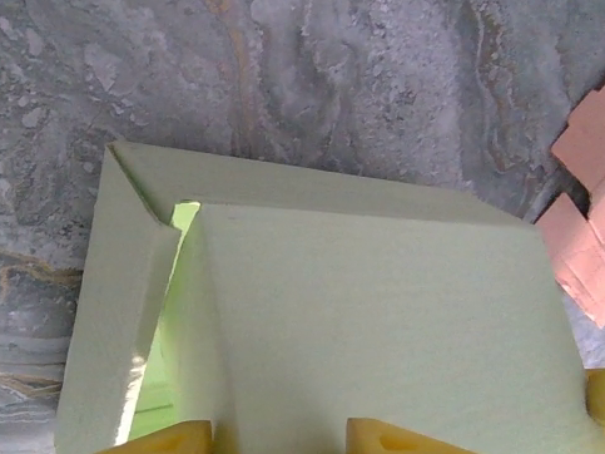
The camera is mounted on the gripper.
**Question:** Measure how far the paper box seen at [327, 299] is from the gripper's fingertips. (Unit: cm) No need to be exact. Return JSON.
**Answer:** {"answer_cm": 3}

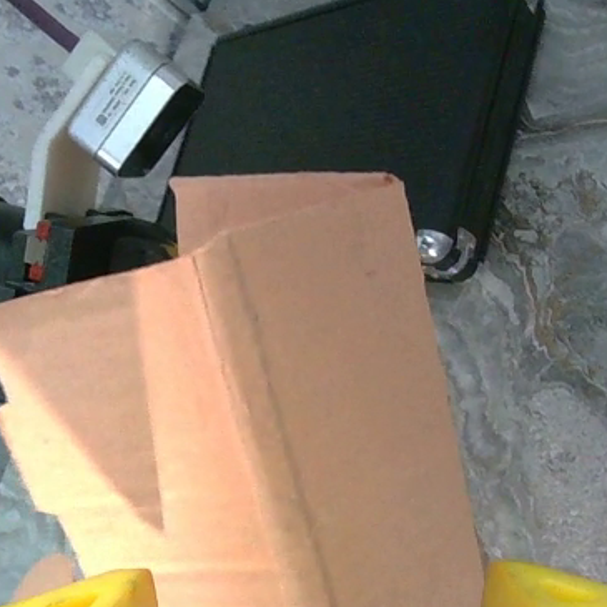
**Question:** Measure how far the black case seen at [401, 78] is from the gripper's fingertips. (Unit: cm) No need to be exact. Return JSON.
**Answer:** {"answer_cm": 39}

